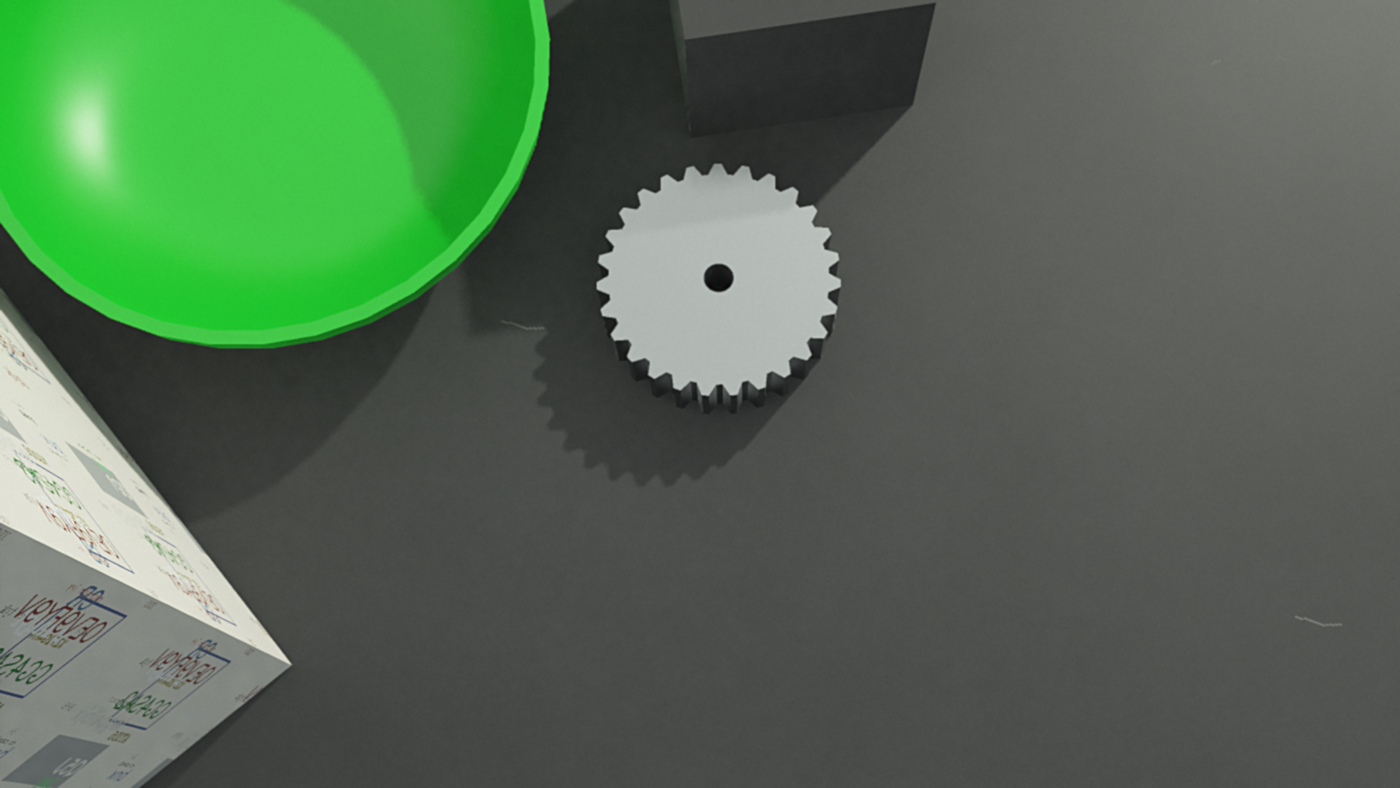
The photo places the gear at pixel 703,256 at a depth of 41.2 cm.
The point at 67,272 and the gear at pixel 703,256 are 13.6 cm apart.
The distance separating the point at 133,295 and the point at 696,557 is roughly 13.6 cm.
